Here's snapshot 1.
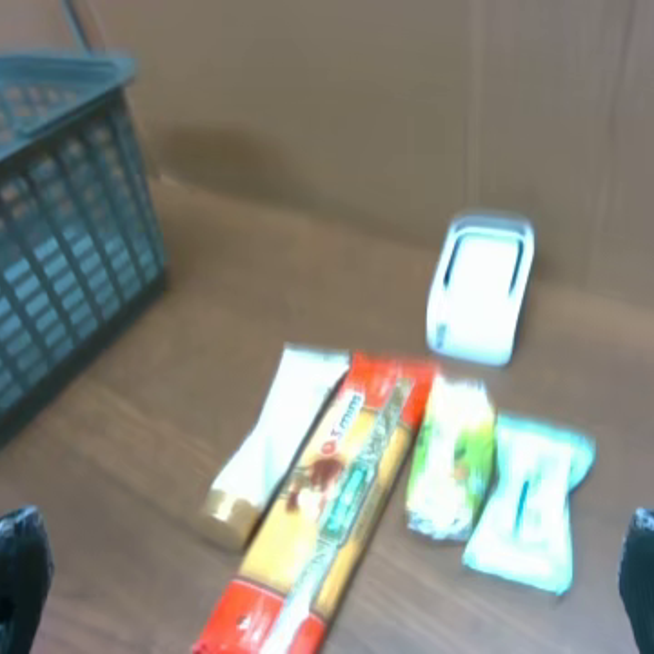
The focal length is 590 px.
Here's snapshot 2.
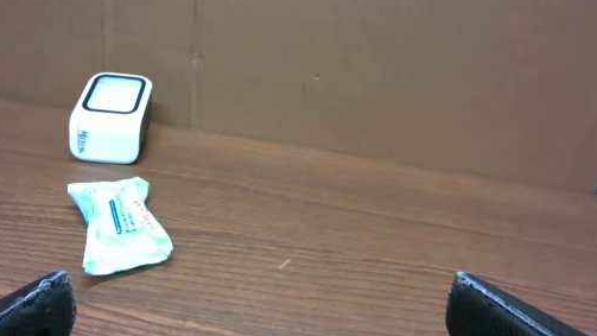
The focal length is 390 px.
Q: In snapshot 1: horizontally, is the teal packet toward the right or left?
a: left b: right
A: b: right
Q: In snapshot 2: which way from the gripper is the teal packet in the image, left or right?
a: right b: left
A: b: left
